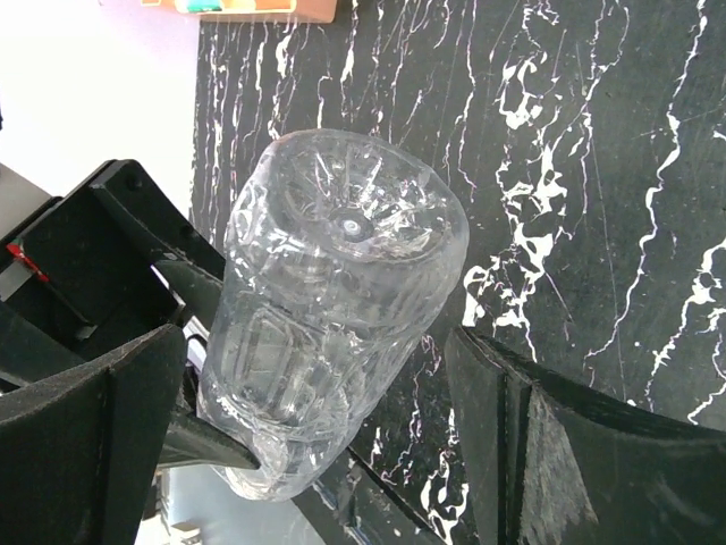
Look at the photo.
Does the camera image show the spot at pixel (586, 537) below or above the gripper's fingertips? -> below
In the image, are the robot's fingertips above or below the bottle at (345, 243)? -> below
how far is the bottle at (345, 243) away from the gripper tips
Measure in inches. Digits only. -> 1.5
